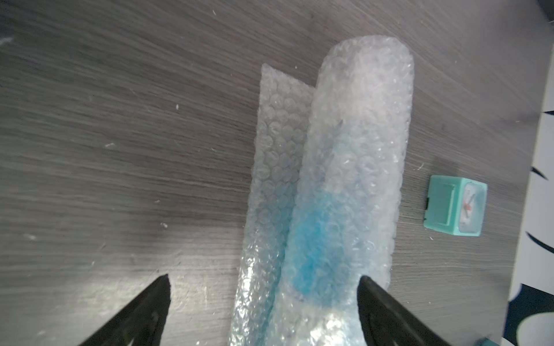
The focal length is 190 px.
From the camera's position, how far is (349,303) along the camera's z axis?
0.348 feet

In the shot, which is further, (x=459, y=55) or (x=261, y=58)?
(x=459, y=55)

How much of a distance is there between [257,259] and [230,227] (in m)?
0.030

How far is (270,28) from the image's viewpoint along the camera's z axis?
13.7cm

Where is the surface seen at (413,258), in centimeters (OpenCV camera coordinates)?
(16.2, 8.8, 21.7)

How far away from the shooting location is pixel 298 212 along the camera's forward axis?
12.0 cm

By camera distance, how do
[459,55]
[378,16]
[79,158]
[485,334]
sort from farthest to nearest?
[485,334], [459,55], [378,16], [79,158]

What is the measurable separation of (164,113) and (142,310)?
94 millimetres

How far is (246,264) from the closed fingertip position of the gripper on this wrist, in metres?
0.049

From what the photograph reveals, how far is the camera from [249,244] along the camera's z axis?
0.461 feet

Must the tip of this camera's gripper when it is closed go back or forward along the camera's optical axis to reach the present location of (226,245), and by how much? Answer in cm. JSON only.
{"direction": "forward", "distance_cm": 4.1}

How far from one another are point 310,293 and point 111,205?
12.2cm

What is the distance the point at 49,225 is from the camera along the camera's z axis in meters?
0.101

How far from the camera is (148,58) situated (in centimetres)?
11.2

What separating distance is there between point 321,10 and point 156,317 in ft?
0.682

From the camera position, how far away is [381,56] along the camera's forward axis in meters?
0.107

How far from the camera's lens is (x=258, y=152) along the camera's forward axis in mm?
139

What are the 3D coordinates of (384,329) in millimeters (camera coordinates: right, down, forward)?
(44, 56, 74)

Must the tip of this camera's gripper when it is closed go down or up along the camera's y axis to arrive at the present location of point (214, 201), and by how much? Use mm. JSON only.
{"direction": "up", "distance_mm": 33}

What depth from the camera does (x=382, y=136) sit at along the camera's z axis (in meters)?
0.108

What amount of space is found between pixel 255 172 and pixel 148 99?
77mm

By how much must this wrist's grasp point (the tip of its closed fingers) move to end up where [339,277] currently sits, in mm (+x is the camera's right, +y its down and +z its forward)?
(38, 3, 12)

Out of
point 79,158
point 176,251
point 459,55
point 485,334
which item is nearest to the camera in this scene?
point 79,158

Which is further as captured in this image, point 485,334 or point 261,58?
point 485,334

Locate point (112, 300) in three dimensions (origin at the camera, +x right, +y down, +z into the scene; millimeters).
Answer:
(-92, 69, 114)

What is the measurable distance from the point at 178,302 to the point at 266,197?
0.086 m

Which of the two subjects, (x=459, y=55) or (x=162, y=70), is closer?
(x=162, y=70)
